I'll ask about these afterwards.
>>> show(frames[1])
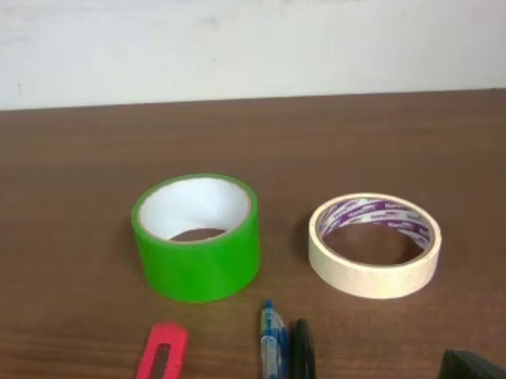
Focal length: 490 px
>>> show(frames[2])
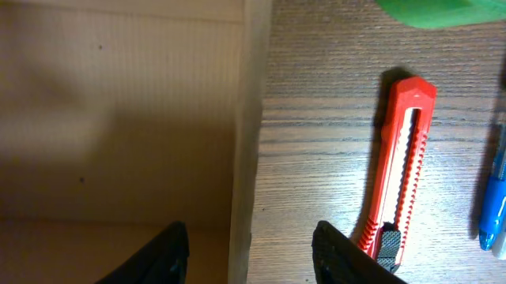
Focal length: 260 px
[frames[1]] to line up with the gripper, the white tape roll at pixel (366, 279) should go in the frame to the left.
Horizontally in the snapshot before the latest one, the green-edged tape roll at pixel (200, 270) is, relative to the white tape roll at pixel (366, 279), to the left.
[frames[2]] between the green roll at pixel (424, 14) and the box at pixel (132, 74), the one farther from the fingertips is the green roll.
